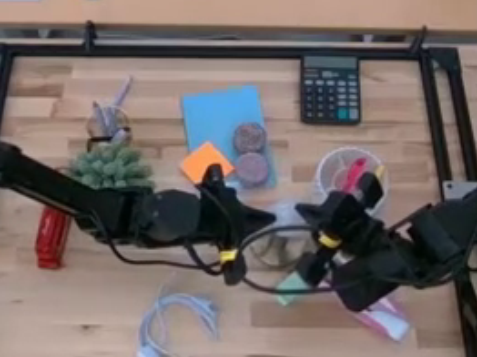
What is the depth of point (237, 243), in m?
0.86
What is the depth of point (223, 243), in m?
0.85
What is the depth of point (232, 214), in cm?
80.0
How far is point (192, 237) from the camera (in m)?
0.84
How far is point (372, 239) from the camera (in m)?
0.77
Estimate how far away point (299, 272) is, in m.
0.79
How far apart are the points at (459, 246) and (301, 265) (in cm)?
20.7
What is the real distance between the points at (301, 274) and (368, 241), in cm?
10.1
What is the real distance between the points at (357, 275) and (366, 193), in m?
0.16
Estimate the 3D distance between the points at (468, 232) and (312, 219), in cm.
22.9
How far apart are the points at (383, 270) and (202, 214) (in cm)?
26.5
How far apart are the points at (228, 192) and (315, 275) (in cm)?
16.7
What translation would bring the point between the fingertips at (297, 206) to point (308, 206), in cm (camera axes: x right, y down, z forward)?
1.3, -0.2, -2.1
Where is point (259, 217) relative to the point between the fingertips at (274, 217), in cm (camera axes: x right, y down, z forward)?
-2.3, -0.1, -0.8
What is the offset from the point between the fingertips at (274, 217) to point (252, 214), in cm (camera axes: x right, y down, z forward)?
-3.5, -0.8, -2.1
